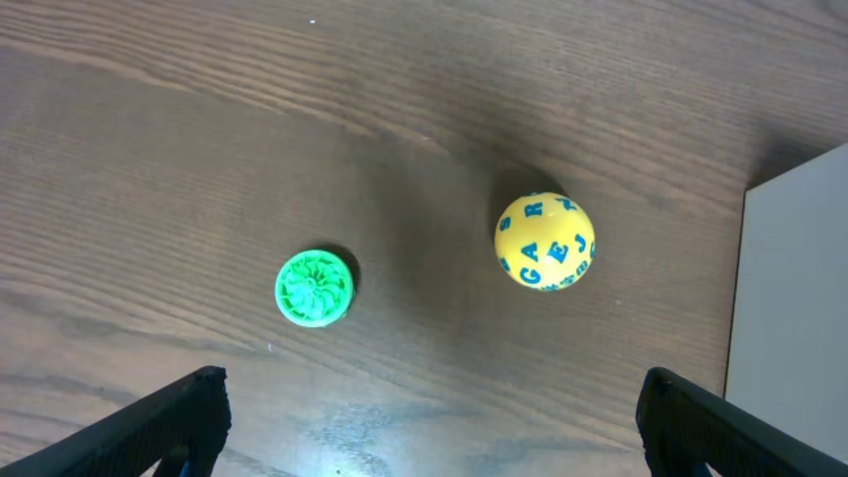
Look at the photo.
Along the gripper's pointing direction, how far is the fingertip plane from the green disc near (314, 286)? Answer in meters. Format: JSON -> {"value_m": 0.174}
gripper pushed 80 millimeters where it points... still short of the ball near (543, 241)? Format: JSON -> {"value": true}
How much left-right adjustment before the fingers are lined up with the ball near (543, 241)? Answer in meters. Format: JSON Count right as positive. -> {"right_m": 0.071}
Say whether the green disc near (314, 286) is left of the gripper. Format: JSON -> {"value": true}
